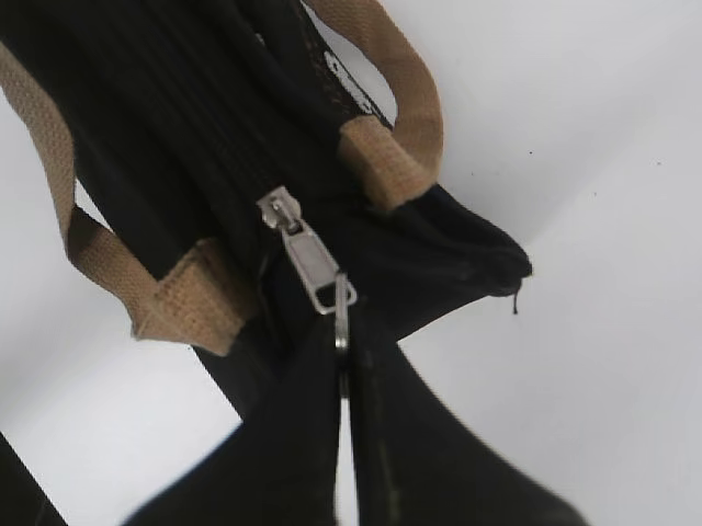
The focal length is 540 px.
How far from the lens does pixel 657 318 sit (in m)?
0.322

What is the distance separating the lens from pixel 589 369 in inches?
12.81

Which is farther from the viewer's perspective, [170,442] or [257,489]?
[170,442]

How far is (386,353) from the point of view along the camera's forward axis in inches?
3.83

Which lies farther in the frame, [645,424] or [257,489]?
[645,424]

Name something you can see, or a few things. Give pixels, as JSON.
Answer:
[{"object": "bag", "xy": [188, 122]}]

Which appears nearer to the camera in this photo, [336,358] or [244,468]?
[244,468]

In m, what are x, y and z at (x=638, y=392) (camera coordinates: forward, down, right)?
(0.324, 0.090, 0.171)

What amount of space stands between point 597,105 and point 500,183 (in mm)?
72

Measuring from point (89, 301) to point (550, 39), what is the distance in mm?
325

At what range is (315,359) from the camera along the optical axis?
0.094m

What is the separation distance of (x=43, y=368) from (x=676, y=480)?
0.397m

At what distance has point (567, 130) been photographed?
1.057 feet

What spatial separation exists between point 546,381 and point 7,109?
375mm

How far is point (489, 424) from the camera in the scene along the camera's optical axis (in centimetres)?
33.0

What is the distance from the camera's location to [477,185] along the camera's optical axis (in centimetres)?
32.6

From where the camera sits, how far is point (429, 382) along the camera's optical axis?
0.332 meters

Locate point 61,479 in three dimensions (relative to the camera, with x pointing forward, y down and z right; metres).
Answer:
(0.349, 0.152, -0.187)
